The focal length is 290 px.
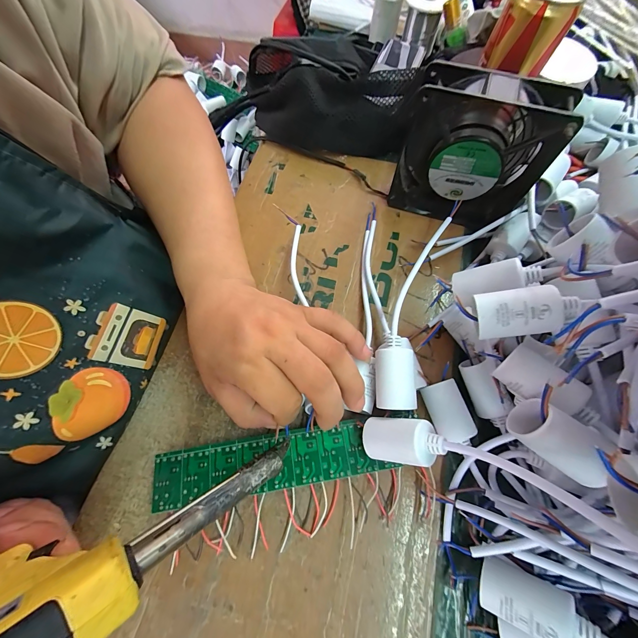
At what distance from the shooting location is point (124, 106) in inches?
8.93

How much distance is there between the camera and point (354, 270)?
292 mm

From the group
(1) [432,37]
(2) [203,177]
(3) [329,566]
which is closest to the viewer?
(3) [329,566]

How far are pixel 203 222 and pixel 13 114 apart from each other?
11.1 cm

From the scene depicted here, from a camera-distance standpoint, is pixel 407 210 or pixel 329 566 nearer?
pixel 329 566

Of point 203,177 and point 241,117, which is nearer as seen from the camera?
point 203,177

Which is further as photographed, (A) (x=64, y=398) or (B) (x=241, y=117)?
(B) (x=241, y=117)

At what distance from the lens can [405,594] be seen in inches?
7.59

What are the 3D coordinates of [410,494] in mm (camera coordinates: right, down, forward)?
(69, 133, 216)

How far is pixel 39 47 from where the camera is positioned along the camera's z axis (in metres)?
0.16

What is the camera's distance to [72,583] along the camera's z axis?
115mm

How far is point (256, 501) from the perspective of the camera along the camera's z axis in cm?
20.7

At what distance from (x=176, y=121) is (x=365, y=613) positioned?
0.40m

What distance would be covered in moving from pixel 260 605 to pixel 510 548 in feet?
0.54

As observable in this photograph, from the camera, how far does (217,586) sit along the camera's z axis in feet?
0.65

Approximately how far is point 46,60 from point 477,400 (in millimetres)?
353

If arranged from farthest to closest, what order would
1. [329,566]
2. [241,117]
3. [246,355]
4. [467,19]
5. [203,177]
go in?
[241,117] → [467,19] → [203,177] → [329,566] → [246,355]

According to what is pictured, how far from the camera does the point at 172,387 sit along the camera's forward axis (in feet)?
0.81

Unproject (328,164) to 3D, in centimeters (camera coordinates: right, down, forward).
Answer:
(1.2, -18.9, 34.9)

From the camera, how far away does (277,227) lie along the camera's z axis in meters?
0.31

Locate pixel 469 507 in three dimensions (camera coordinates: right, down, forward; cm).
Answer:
(9.9, 12.4, 18.8)

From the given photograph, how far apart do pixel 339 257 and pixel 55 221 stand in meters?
0.22

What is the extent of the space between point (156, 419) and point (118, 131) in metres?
0.24
